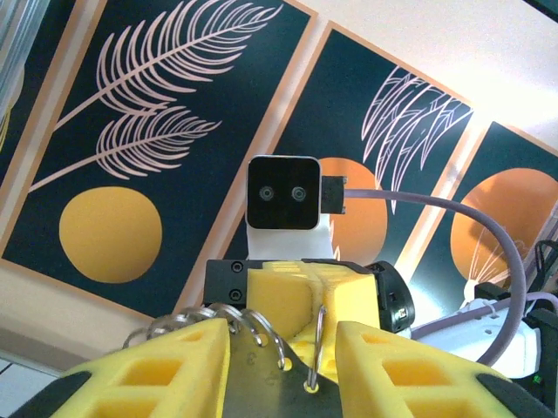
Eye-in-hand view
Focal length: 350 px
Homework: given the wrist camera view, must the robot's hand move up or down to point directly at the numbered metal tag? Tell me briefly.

Down, toward the numbered metal tag.

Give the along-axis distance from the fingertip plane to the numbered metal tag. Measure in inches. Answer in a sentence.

It's 0.2 inches.

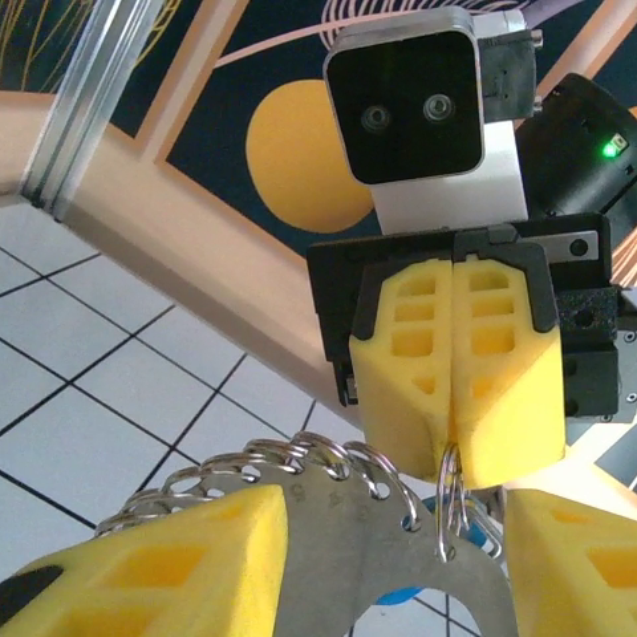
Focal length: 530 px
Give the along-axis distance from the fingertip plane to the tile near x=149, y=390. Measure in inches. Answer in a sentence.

It's 13.2 inches.

